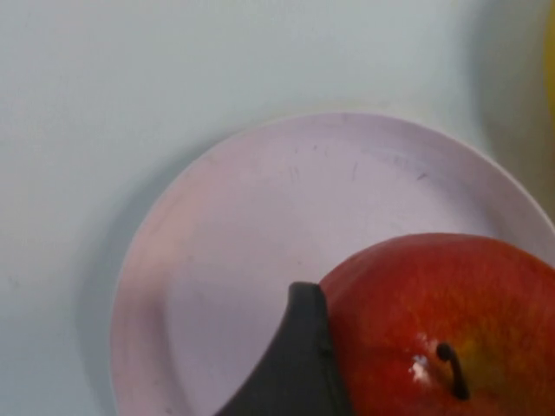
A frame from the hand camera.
The apple located at (x=434, y=320) lies at roughly 0.099 metres from the camera.
The plate located at (x=261, y=217) has a depth from the camera of 0.237 metres.
A straight line from the point at (x=507, y=203) to the point at (x=411, y=18) would be 0.096 metres long.
From the viewpoint of this photo, the point at (x=192, y=29) is 0.258 metres away.
The point at (x=411, y=18) is at a depth of 0.244 metres.
